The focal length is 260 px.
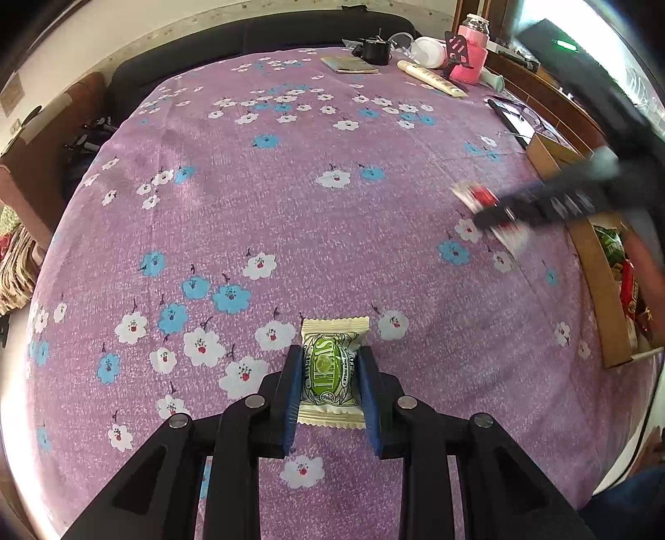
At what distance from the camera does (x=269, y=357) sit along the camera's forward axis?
0.413 ft

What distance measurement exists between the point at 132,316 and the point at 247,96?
12.33 inches

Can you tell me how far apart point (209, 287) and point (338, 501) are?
0.140 meters

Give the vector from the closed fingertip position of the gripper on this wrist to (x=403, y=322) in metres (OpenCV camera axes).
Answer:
(0.042, -0.014, 0.006)

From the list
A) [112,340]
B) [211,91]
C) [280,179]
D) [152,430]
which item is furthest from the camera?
[211,91]

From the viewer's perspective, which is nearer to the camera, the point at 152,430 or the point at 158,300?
the point at 152,430

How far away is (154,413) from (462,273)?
20.8cm

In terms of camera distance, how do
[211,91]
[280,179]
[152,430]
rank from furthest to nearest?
[211,91], [280,179], [152,430]

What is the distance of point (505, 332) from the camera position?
5.26 inches

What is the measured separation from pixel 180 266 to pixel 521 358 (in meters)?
0.232

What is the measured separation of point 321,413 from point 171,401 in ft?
0.273

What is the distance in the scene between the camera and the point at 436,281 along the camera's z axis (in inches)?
5.87

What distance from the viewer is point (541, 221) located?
93mm

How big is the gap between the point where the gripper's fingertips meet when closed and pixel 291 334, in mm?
22

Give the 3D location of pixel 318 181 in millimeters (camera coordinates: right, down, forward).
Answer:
(-8, -80, 186)

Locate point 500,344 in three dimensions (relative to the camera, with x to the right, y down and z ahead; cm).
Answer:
(10.7, 3.6, 13.0)

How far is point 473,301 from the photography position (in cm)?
14.3

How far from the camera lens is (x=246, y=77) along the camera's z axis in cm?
32.0

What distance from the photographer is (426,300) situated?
144 mm

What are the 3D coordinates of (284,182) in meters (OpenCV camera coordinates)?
(-0.035, -0.081, 0.185)

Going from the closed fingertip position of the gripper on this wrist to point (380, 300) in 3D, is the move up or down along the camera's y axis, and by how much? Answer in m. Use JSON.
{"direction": "up", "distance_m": 0.027}

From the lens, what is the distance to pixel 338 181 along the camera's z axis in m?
0.187

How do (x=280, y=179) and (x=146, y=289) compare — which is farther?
(x=280, y=179)

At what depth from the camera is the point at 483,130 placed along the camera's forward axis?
256mm

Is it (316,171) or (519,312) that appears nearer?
(519,312)

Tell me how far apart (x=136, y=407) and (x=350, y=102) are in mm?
363

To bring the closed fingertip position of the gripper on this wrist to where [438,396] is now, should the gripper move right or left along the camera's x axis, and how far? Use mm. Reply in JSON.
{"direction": "right", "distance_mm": 58}
